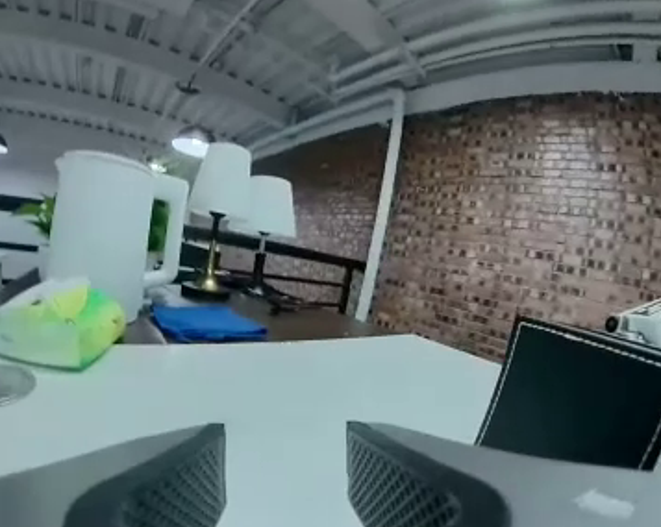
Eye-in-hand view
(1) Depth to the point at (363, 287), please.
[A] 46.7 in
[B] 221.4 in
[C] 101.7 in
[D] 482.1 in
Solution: [C]
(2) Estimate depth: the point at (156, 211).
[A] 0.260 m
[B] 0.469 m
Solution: [B]
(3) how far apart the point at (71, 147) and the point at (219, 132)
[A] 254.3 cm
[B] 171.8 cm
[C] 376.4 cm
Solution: [A]
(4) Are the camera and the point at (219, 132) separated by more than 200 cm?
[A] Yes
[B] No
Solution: [A]
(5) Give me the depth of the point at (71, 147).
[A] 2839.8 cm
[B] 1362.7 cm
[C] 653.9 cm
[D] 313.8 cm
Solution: [D]
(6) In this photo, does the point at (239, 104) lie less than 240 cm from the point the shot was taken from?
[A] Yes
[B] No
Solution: [B]
